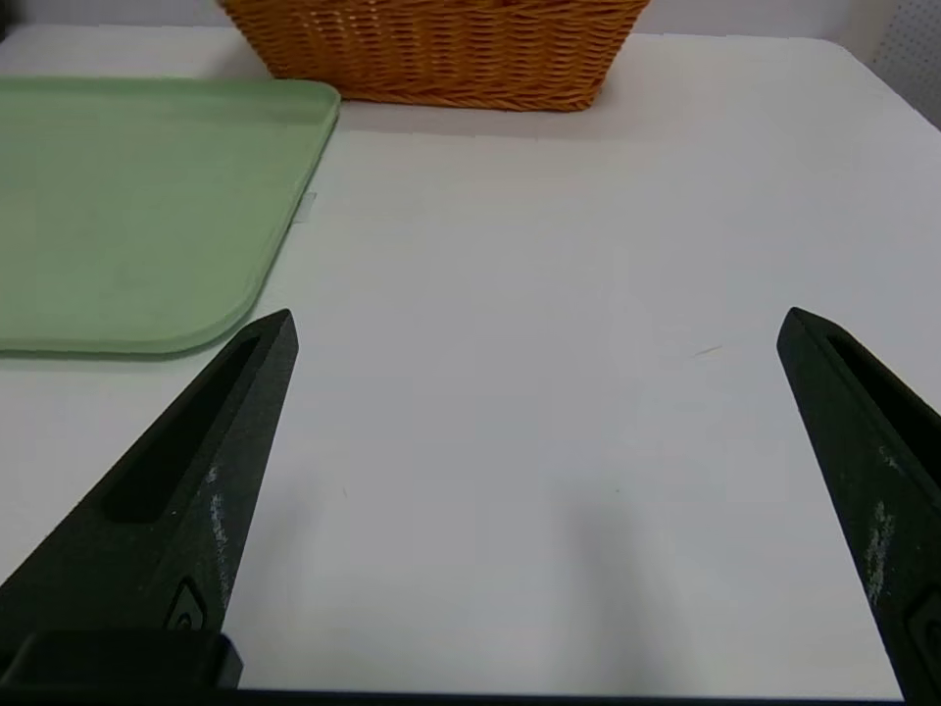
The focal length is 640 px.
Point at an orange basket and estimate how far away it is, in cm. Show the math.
Position in the image: (508, 55)
Edges: (259, 55), (615, 55)
Size in the image = 615 - 259 = 356 px
Actual size ~ 23.6 cm
Depth = focal length * actual size / size in the image = 640 * 23.6 / 356 = 42.4 cm
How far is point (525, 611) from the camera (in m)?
0.178
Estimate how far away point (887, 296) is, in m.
0.289
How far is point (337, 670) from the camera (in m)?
0.165
